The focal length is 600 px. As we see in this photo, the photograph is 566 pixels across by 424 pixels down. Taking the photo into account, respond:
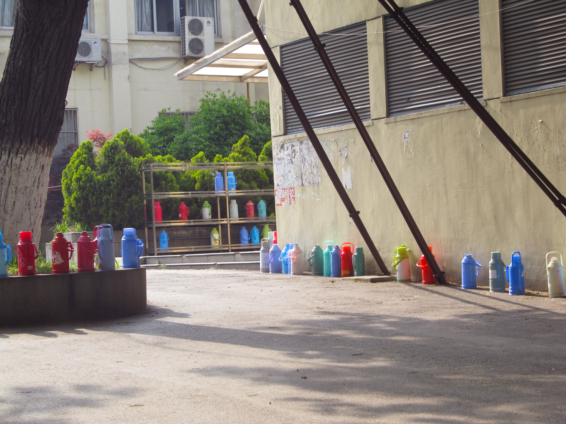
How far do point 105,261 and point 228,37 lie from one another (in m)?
21.7

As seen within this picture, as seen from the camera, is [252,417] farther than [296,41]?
No

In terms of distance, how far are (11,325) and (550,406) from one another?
5.69 m

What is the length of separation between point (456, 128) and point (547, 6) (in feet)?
6.94

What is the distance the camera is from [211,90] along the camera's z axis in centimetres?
2658

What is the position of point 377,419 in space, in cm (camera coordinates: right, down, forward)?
(55, 120, 347)

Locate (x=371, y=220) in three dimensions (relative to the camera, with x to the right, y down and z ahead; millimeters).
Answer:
(1605, 148, 10875)

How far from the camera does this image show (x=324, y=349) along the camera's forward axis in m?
5.34

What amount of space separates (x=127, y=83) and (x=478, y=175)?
63.9ft

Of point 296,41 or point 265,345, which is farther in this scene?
point 296,41

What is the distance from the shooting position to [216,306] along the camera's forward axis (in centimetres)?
803

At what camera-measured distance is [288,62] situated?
12.2 m

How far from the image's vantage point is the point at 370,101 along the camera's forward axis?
10.7m

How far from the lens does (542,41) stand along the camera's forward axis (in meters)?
8.51

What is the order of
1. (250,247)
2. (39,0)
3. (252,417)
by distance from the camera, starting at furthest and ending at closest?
(250,247), (39,0), (252,417)

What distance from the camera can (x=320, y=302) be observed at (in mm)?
8102

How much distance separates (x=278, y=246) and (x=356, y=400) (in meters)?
8.90

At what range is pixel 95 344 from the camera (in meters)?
5.80

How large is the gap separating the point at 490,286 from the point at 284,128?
5595mm

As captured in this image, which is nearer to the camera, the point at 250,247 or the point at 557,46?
the point at 557,46

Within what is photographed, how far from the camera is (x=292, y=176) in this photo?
485 inches

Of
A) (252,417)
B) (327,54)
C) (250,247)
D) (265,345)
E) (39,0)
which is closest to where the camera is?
(252,417)

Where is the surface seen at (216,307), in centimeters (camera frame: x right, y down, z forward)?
(-89, 128, 802)
